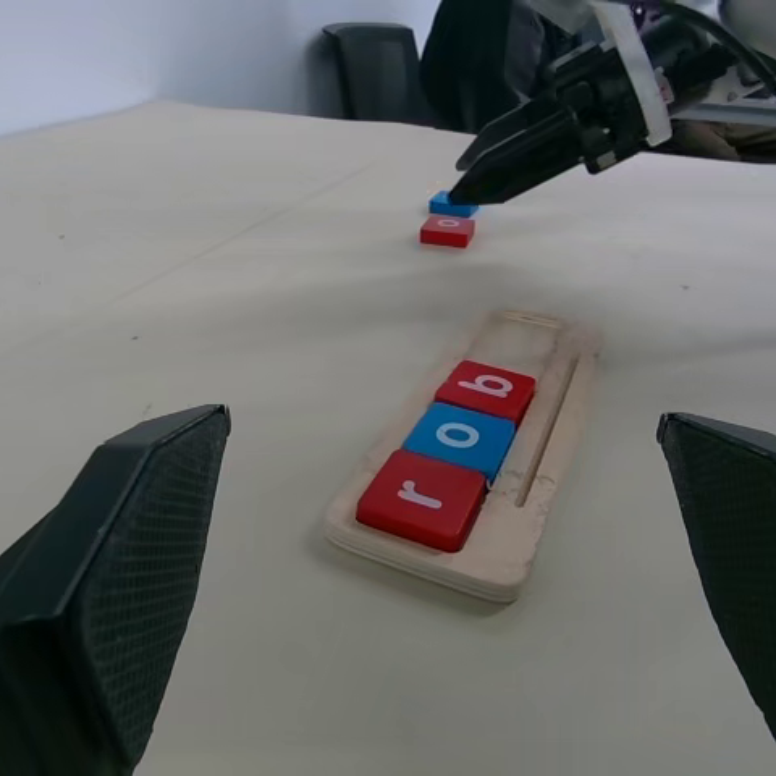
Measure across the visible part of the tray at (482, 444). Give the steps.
Real span ≈ 6.0 cm
Endpoints: (398, 412), (564, 475)
Span in pixels = √((564 - 398)² + (475 - 412)²) = 178 px
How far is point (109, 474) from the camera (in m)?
0.07
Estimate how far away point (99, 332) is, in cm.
28.4
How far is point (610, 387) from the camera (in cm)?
25.0
